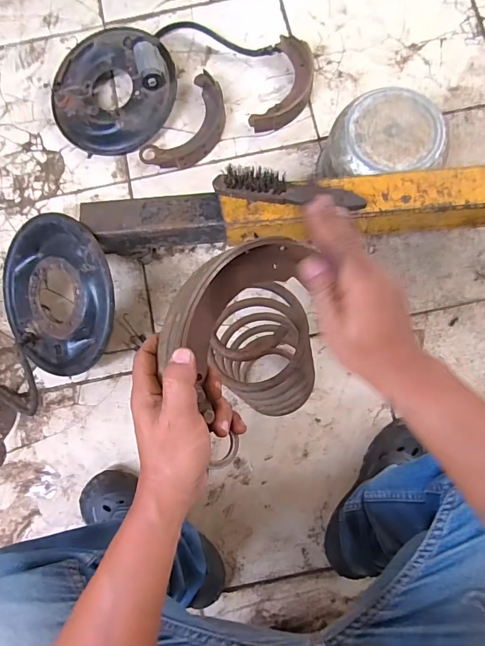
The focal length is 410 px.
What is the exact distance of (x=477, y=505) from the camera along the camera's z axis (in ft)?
0.960

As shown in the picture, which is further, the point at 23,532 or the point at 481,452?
the point at 23,532

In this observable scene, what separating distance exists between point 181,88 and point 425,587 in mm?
973

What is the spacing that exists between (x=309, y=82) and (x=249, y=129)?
0.148 metres

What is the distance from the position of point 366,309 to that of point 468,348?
553 millimetres

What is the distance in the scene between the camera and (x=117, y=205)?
0.688 metres

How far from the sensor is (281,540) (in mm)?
676

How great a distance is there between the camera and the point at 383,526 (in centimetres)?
51.3

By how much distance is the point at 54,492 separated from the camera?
71.8 cm

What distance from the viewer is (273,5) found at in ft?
3.157

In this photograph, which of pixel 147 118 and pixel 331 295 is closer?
pixel 331 295

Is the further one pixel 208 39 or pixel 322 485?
pixel 208 39

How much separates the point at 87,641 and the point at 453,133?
39.70 inches

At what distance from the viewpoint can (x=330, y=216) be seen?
13.26 inches

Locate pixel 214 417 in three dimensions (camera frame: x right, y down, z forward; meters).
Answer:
(-0.023, 0.079, 0.332)

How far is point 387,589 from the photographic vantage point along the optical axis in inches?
13.58

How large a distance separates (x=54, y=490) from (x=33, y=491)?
0.040 meters

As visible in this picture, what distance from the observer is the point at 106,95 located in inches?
36.66

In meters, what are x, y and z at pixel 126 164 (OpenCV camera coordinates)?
(-0.243, -0.329, 0.888)

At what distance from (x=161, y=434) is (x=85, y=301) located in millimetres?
461

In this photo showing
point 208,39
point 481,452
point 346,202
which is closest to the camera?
point 481,452

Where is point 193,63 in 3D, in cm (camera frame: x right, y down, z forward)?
(-10.7, -55.7, 93.5)

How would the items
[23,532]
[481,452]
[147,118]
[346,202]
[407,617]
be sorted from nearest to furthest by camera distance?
1. [481,452]
2. [407,617]
3. [346,202]
4. [23,532]
5. [147,118]
